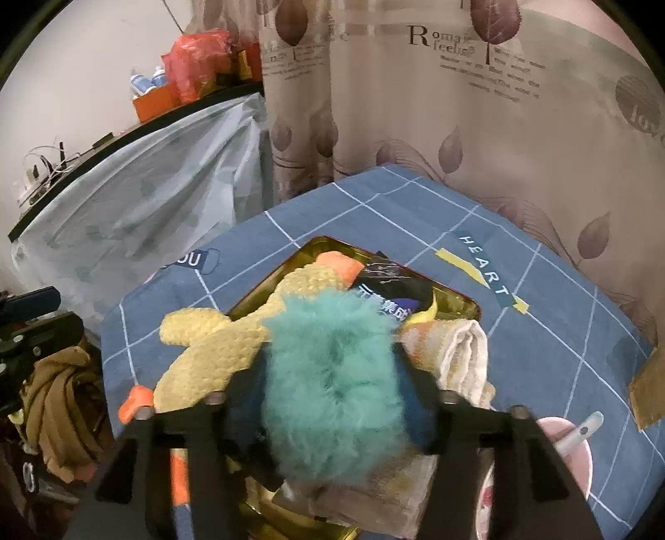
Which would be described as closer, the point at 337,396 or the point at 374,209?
the point at 337,396

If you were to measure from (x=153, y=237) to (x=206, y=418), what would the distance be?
0.816 meters

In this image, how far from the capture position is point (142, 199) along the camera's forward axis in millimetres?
570

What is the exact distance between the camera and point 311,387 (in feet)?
0.306

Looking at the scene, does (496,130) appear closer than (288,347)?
No

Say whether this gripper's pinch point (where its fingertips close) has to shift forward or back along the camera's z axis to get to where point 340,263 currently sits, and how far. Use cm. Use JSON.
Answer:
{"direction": "forward", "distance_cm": 14.9}

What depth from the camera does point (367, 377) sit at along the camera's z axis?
0.312 ft

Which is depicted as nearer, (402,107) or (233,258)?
(233,258)

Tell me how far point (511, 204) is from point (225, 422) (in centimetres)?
46.7

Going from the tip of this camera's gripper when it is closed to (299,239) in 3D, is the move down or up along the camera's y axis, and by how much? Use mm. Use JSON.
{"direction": "up", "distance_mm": 94}

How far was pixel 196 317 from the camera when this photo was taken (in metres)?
0.177

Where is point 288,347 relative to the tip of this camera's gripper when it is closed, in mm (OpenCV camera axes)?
(-20, -8, -22)

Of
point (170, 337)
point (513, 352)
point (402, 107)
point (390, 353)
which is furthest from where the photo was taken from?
point (402, 107)

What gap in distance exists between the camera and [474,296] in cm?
27.3

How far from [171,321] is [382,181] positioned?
0.406 m

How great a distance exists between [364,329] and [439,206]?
35.3cm

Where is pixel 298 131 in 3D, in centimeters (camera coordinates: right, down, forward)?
(-8.7, -40.5, 59.9)

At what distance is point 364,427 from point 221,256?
31.0cm

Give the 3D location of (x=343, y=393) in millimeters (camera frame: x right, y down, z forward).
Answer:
(5, 43, 91)

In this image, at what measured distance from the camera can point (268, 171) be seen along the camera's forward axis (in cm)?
70.6

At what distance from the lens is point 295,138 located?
61.1cm

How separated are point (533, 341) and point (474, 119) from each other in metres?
0.336

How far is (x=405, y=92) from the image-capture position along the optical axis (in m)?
0.351

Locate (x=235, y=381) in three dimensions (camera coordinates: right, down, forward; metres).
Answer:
(-0.037, 0.039, 0.089)

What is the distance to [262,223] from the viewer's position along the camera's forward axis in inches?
14.54

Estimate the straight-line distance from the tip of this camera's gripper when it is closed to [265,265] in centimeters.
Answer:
21.4

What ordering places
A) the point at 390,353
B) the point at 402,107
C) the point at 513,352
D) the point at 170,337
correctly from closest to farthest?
the point at 390,353 → the point at 170,337 → the point at 513,352 → the point at 402,107
